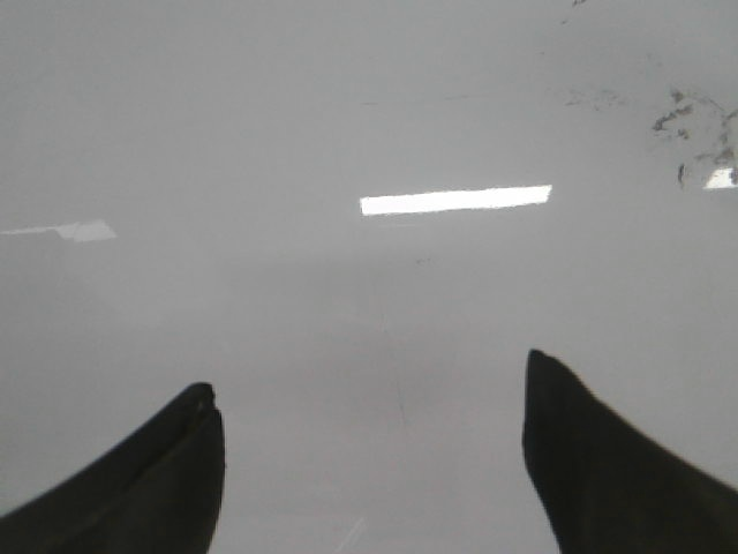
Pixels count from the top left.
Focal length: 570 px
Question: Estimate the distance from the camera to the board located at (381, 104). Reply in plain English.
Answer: The depth of the board located at (381, 104) is 36.1 centimetres.

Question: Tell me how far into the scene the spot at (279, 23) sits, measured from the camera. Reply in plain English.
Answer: The spot at (279, 23) has a depth from the camera of 36.2 centimetres.

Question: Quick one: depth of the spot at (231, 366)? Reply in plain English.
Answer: The z-distance from the camera to the spot at (231, 366) is 37.7 centimetres.

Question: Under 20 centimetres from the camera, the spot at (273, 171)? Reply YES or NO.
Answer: NO

